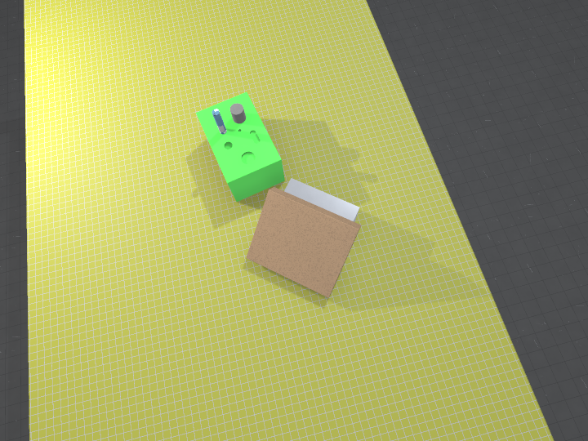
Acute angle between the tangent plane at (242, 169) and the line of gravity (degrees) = 90
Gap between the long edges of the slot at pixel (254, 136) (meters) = 0.009
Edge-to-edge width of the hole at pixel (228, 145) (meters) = 0.012
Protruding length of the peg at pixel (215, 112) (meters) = 0.046
